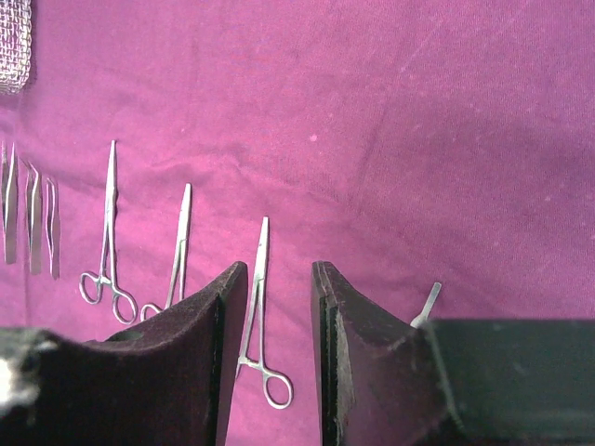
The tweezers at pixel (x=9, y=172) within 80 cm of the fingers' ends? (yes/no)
yes

